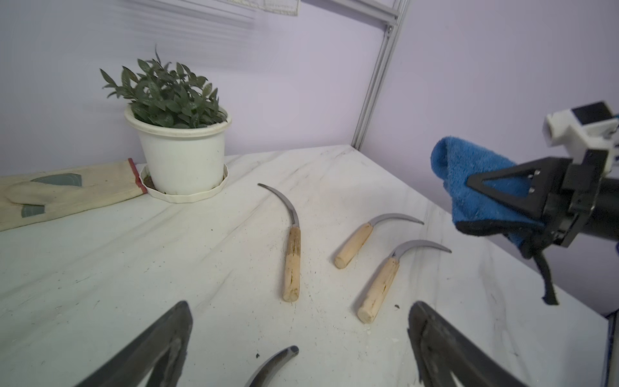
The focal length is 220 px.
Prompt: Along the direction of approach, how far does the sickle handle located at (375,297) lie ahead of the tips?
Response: 15 cm

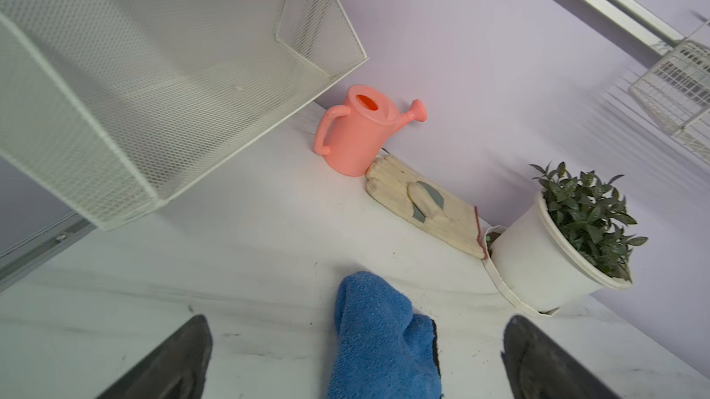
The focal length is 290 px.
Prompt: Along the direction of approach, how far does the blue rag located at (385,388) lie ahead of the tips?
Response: 10 cm

